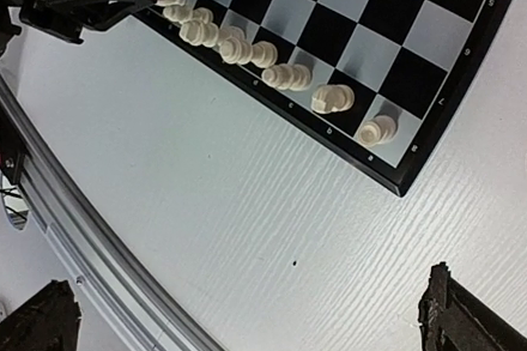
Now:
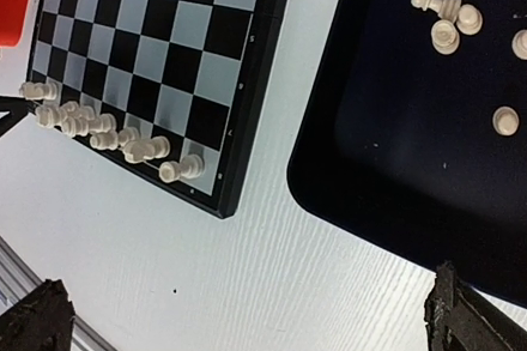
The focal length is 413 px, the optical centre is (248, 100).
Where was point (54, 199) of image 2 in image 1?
[146, 127]
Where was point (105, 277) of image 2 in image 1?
[198, 230]
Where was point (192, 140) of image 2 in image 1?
[387, 99]
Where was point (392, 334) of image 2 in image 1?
out of view
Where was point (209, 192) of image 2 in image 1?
[393, 163]
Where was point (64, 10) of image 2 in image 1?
out of view
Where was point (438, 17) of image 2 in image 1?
out of view
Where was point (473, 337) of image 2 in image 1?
on the gripper
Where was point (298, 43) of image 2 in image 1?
out of view
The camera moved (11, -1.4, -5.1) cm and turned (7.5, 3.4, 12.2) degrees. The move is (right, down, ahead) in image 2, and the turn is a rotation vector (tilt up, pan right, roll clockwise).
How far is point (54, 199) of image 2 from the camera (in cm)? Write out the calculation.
In image 1: (146, 127)
Lens distortion: too large to triangulate
Depth ≈ 40.9 cm
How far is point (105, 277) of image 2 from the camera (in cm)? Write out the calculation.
In image 1: (198, 230)
Lens distortion: too large to triangulate
Depth ≈ 36.9 cm
